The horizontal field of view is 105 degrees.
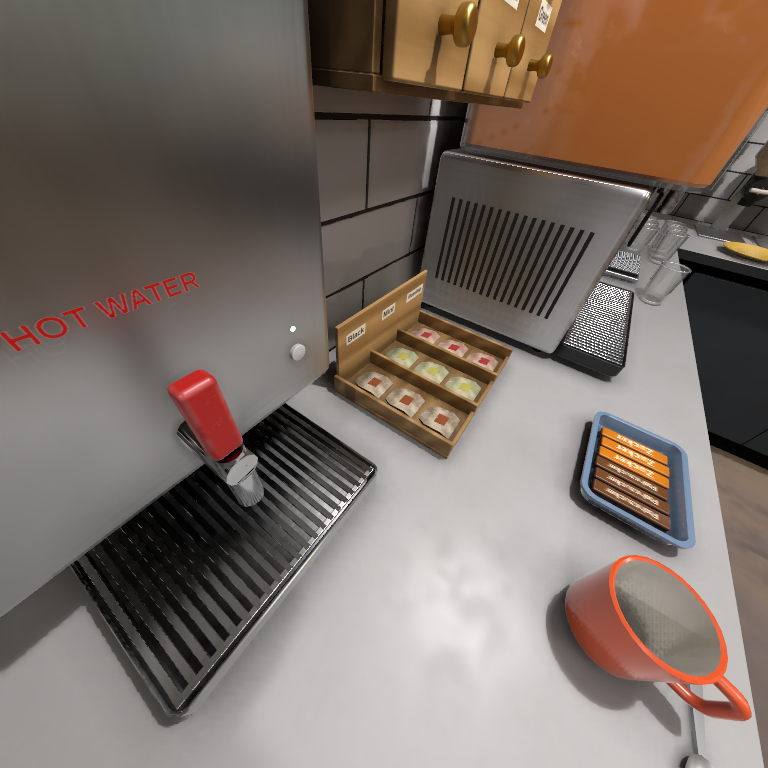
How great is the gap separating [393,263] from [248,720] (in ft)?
2.053

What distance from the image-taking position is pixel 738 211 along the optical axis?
4.427 ft

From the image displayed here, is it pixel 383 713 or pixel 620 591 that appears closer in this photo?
pixel 383 713

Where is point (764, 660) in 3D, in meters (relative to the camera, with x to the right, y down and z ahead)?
(1.235, 0.898, 0.950)

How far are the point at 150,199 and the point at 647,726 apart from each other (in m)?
0.495

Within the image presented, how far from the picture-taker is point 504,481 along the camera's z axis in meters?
0.381

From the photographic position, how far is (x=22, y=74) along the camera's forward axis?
0.309 feet

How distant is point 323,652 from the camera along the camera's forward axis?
0.252 m

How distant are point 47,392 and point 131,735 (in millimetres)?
264

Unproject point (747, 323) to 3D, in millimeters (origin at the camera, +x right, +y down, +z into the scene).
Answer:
(1502, -250, 1209)

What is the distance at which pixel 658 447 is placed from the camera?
1.398ft

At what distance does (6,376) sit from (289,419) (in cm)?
28.7

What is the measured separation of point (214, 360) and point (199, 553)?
20.8cm

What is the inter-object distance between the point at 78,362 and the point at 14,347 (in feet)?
0.070

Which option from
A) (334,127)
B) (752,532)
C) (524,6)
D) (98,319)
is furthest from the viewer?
(752,532)

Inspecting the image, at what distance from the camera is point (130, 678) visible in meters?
0.232

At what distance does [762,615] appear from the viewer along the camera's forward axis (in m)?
1.039

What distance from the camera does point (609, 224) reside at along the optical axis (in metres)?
0.410

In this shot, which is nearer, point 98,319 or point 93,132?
point 93,132

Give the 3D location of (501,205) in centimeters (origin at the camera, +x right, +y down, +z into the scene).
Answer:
(18.9, -28.8, 47.2)

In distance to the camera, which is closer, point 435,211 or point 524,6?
point 524,6

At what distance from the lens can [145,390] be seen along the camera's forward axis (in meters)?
0.172

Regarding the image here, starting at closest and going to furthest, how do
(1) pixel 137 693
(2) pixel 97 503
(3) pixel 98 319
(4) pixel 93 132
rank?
(4) pixel 93 132 < (3) pixel 98 319 < (2) pixel 97 503 < (1) pixel 137 693
